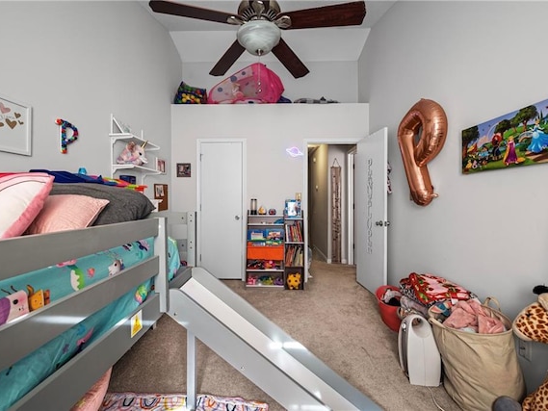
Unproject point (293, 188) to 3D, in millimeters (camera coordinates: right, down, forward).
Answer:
(266, -242, 3491)

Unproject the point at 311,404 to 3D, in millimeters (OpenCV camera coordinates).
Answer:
(145, 773, 970)

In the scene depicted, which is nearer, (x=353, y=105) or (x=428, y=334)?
(x=428, y=334)

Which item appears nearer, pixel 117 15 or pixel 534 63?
pixel 534 63

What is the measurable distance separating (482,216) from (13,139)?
286cm

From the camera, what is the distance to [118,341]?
2.56ft

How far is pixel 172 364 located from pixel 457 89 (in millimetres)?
2836

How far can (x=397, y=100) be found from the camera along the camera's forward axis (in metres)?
2.65

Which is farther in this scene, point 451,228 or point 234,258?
point 234,258

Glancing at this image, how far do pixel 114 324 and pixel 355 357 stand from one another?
5.43ft

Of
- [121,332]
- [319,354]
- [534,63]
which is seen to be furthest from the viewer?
[319,354]

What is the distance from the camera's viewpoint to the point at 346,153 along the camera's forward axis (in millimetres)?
4515

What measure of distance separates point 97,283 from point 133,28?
282cm

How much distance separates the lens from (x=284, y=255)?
3.22 m

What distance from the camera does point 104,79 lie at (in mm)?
2085

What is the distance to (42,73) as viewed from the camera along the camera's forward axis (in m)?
1.54

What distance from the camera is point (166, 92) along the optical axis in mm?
3223

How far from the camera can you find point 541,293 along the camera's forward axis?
121 cm

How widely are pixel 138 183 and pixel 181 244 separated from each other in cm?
118

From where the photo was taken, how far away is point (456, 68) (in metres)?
1.86

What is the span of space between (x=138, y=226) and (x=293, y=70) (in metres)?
2.33

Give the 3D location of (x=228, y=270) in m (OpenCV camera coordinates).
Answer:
(-0.64, 0.92, 3.49)

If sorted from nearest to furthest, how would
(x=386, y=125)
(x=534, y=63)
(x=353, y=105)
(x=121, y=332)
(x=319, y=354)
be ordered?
(x=121, y=332), (x=534, y=63), (x=319, y=354), (x=386, y=125), (x=353, y=105)
